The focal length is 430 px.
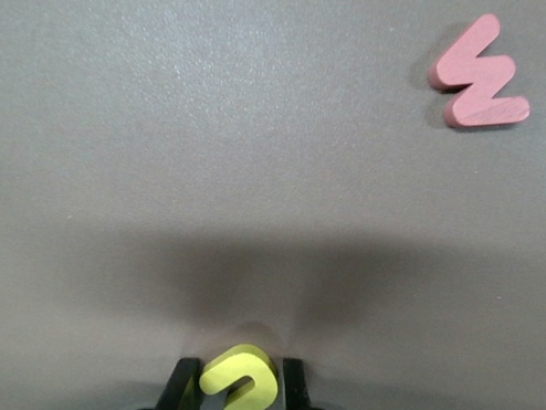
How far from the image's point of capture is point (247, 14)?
0.14 meters

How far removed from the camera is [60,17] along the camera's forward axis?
13.8 centimetres

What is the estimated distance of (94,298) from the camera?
0.486 feet

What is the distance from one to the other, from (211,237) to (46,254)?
5.7 centimetres

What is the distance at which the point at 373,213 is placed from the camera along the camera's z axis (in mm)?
149

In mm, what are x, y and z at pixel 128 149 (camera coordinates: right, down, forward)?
(-48, -18, 143)

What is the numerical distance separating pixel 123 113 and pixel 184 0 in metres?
0.04

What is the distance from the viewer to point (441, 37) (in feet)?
0.47

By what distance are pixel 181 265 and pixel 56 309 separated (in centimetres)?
4.7

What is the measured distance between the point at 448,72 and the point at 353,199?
0.164 ft

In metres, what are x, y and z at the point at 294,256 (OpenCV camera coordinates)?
(0.007, 0.018, 0.149)

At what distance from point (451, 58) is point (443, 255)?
0.07 m

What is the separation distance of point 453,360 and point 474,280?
31 millimetres

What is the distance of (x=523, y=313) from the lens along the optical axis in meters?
0.15

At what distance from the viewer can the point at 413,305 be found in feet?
0.50

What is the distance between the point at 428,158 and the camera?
14.7 cm

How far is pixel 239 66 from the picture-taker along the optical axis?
142 millimetres

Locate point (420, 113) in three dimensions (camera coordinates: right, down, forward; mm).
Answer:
(50, -31, 146)
